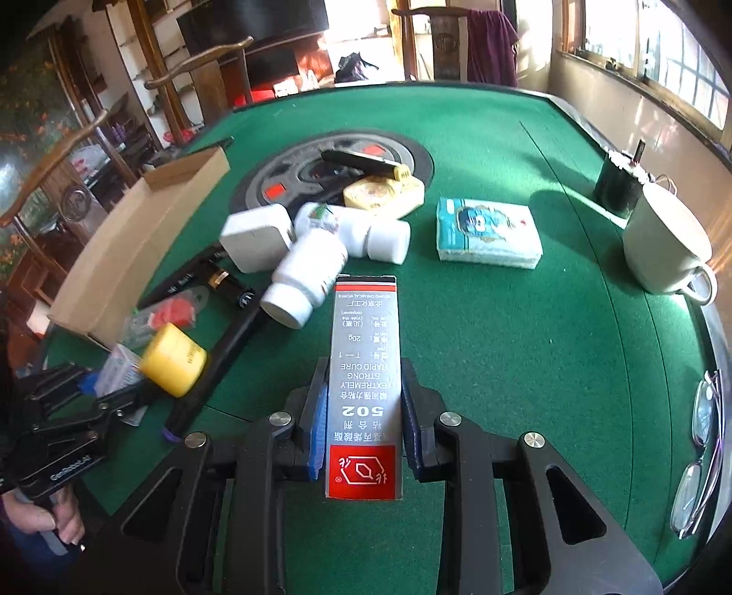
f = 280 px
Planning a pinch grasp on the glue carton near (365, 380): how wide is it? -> 2.6 cm wide.
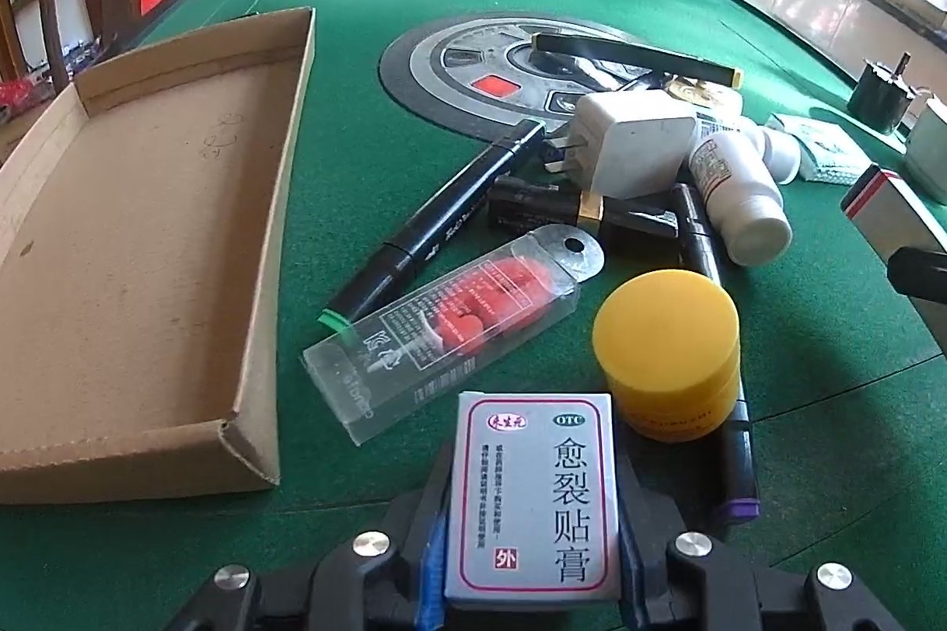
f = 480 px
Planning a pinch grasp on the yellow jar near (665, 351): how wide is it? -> 3.8 cm wide.
